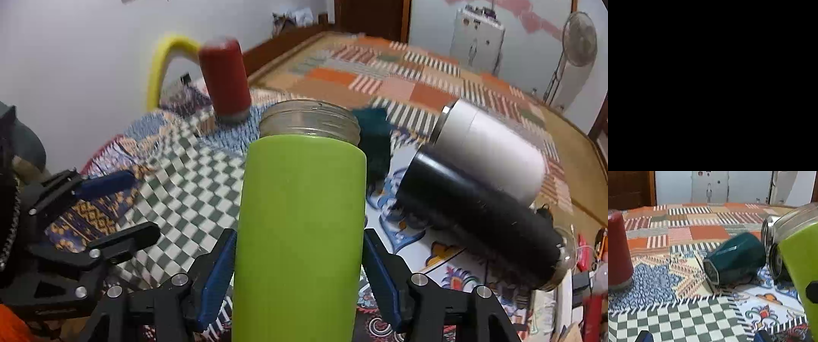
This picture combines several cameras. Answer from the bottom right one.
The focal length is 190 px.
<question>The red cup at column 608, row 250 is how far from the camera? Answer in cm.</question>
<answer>Roughly 23.5 cm from the viewpoint.</answer>
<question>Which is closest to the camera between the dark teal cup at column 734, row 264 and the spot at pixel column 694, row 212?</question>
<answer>Pretty sure it's the dark teal cup at column 734, row 264.</answer>
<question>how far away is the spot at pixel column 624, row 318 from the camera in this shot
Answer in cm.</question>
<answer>22.8 cm.</answer>
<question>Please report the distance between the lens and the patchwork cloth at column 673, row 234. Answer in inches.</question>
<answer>Roughly 35.2 in.</answer>
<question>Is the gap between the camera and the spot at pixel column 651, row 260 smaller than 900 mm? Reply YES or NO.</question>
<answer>YES</answer>
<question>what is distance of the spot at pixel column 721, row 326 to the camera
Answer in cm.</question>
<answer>Around 22.6 cm.</answer>
